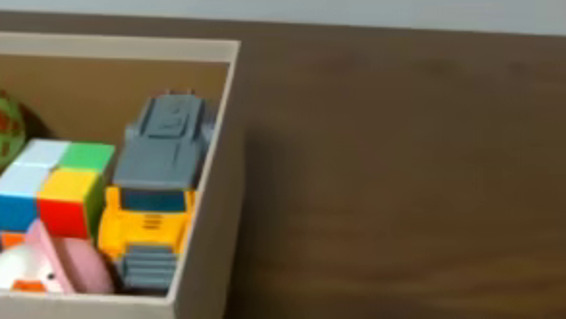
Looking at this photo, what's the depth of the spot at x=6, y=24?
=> about 594 mm
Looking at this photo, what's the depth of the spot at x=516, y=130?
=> about 458 mm
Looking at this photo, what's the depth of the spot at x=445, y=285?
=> about 334 mm
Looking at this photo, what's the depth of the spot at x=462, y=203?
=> about 389 mm
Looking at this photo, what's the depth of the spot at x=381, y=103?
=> about 488 mm
